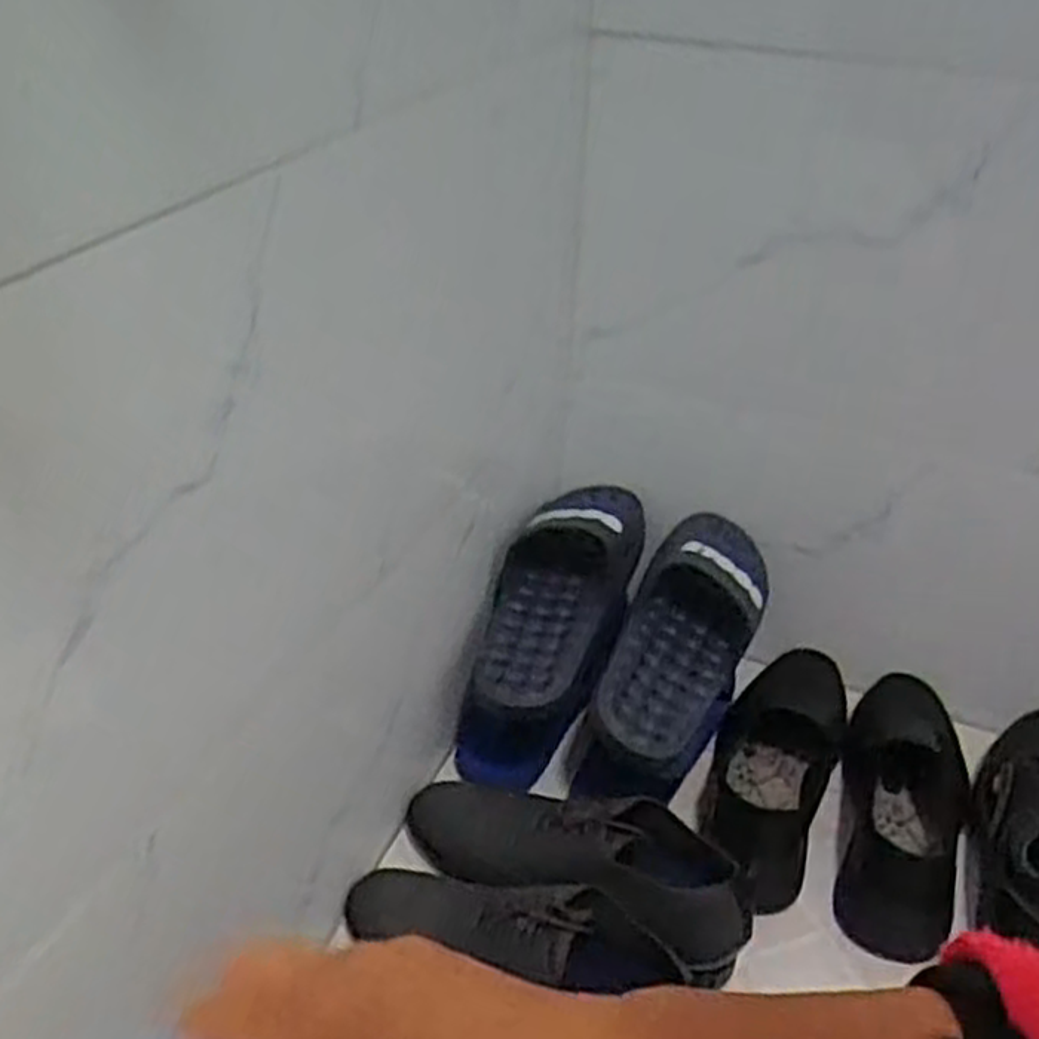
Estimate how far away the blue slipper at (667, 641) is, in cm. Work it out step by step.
Opposite edges: (732, 520), (615, 798)
Real span parallel to the image plane ≈ 25.9 cm
Apparent span = √((732 − 615)² + (798 − 520)²) = 302 px
Focal length ≈ 1060 px
Depth = focal length × real span / apparent span = 1060 × 25.9 / 302 = 90.9 cm
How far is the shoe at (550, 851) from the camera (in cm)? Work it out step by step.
Opposite edges: (412, 799), (752, 931)
Real span parallel to the image plane ≈ 28.6 cm
Apparent span = √((752 − 412)² + (931 − 799)²) = 365 px
Depth = focal length × real span / apparent span = 1060 × 28.6 / 365 = 83.1 cm
